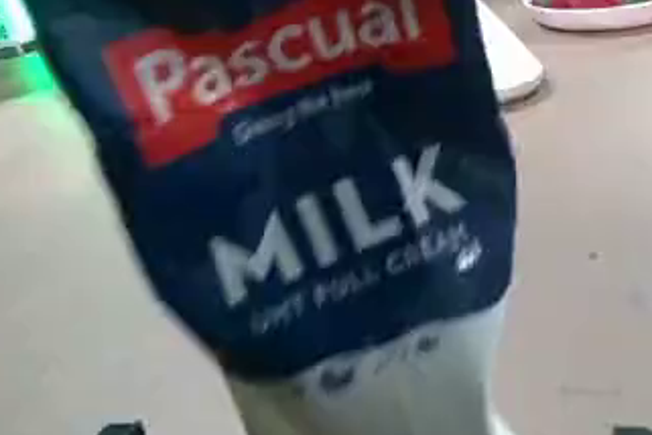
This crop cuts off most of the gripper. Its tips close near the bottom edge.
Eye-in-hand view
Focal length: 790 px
Operator: How much do the fingers need to go left or right to get in line with the milk carton at 326,216? Give it in millimeters. Tell me briefly.
Robot: Probably 8 mm to the left.
Operator: From the hand camera, give the milk carton at 326,216's vertical offset from the gripper centerline. Give it in millimeters. Tell me briefly.
Robot: 48 mm up.
